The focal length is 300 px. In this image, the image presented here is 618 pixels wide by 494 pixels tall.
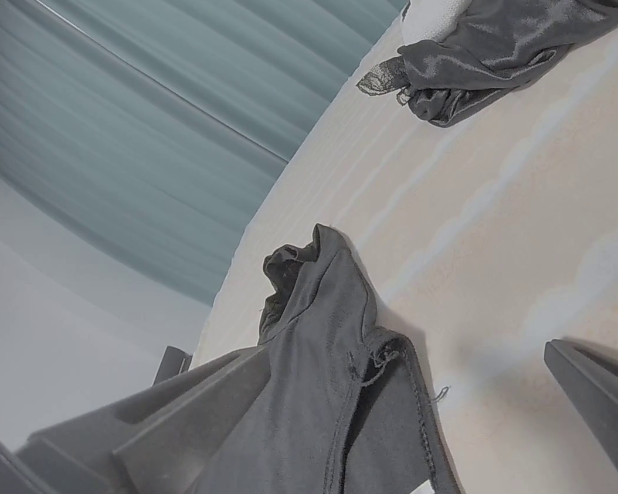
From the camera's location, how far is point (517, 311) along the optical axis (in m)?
0.101

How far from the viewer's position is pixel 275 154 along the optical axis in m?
1.744

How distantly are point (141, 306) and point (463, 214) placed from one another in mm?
2794

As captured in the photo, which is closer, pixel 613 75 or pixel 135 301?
pixel 613 75

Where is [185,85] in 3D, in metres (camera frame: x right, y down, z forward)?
(-0.730, -0.849, 1.558)

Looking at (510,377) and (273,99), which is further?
(273,99)

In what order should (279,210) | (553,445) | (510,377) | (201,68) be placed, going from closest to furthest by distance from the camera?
(553,445), (510,377), (279,210), (201,68)

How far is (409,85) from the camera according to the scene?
0.798 ft

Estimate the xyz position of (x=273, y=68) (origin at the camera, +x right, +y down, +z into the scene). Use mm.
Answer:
(-223, -892, 1424)

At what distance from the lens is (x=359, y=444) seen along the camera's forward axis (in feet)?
0.477

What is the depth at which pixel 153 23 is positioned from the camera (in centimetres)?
133.9

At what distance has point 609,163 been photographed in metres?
0.077

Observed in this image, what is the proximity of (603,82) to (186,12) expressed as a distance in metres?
1.820

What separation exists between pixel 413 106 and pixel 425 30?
0.072 m

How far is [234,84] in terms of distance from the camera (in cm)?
151.6

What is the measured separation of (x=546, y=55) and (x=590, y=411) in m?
0.183

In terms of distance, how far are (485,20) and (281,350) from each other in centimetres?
32.8

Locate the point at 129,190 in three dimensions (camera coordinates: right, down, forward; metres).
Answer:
(-1.273, -0.345, 2.056)

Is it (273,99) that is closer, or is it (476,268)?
(476,268)

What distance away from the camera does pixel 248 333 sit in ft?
1.738

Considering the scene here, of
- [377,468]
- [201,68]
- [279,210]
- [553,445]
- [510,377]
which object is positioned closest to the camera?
[553,445]

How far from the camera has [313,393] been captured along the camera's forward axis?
215mm

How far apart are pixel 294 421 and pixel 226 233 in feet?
6.797
